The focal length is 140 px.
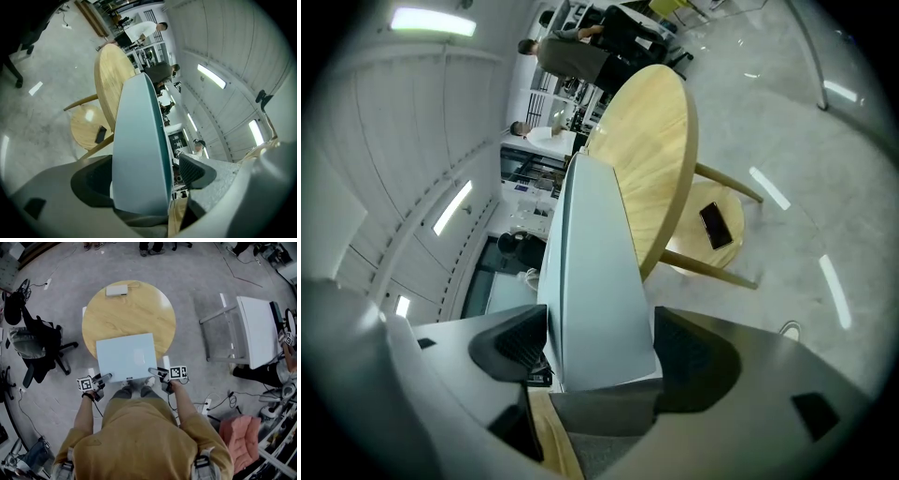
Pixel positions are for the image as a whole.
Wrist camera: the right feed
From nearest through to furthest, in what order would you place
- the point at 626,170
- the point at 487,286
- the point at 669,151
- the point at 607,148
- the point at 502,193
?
the point at 669,151 → the point at 626,170 → the point at 607,148 → the point at 487,286 → the point at 502,193

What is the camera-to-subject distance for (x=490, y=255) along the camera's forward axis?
3560 millimetres

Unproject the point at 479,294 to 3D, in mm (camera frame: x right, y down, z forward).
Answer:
(-3141, 1479, 2945)

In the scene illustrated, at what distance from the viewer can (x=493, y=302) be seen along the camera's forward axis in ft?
9.849

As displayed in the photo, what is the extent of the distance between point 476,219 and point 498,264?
146.8 cm

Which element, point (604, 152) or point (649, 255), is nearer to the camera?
point (649, 255)

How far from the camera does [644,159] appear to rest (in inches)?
5.34

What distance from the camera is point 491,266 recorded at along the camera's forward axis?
11.214 ft

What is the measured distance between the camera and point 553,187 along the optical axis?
17.514 ft

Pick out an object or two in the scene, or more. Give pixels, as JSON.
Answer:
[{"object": "phone", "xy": [714, 225]}, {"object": "wooden stool", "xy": [726, 201]}, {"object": "folder", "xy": [595, 273]}]

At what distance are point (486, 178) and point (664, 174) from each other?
4.790 meters

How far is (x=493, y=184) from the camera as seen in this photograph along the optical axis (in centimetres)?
371.7

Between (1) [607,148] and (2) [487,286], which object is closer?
(1) [607,148]

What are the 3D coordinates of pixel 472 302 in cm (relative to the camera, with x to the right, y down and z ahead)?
(-326.4, 166.4, 274.2)

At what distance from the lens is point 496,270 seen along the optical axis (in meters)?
3.432

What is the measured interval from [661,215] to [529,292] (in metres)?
4.258

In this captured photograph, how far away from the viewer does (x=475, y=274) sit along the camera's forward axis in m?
3.131

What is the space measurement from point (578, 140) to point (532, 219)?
2821mm
